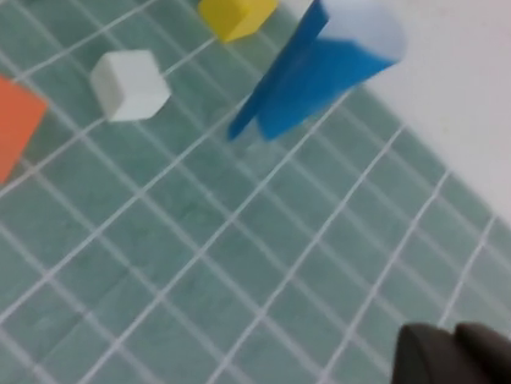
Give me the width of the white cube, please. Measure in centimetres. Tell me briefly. 4.1 centimeters, roughly.
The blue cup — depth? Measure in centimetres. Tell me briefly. Depth: 38.2 centimeters.
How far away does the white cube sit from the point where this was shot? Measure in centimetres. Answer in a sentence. I'd say 43.6 centimeters.
